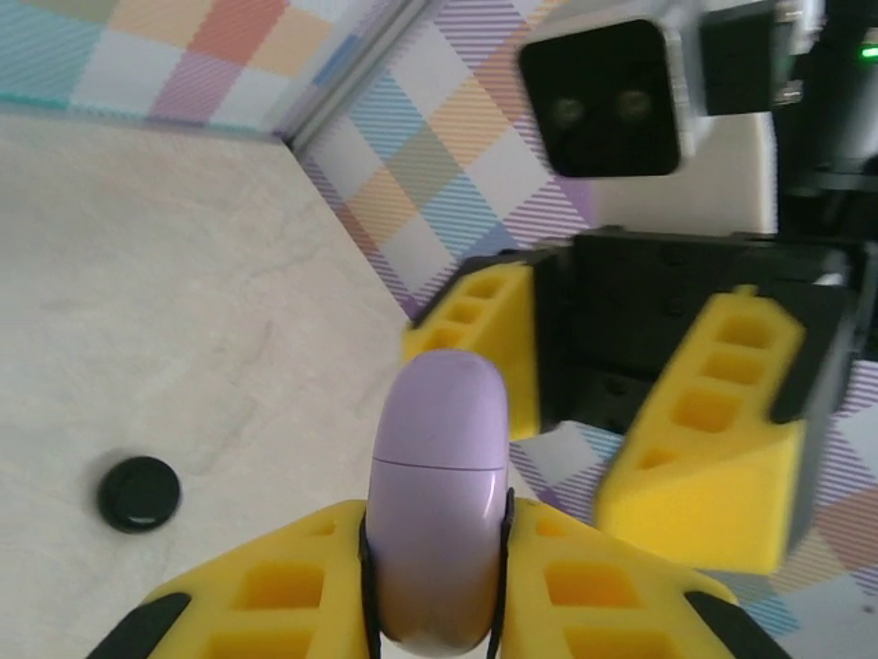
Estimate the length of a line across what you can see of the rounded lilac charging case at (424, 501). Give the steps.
True span ≈ 1.9 cm
Edges: (368, 497), (504, 508)
Span in pixels = √((504 − 368)² + (508 − 497)²) = 136 px
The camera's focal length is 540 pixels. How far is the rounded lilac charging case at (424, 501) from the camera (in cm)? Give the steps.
Depth = focal length × true span ÷ span in pixels = 540 × 1.9 ÷ 136 = 7.5 cm
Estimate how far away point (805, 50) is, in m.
0.169
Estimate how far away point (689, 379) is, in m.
0.108
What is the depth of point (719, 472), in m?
0.093
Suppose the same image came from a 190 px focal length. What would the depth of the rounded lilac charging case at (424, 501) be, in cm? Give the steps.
Depth = focal length × true span ÷ span in pixels = 190 × 1.9 ÷ 136 = 2.7 cm
